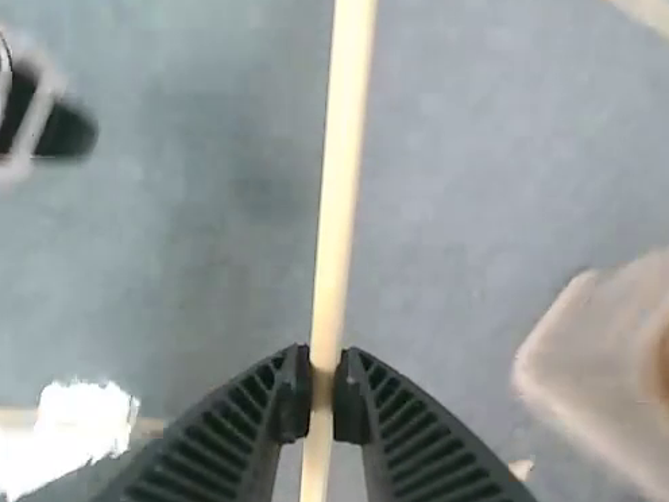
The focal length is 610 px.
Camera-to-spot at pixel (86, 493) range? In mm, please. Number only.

316

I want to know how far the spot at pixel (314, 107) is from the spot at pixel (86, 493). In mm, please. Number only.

235

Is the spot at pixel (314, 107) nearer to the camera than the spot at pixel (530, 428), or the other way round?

spot at pixel (530, 428)

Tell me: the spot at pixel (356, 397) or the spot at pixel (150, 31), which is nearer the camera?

spot at pixel (356, 397)

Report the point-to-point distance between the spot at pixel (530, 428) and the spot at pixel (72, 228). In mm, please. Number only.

265

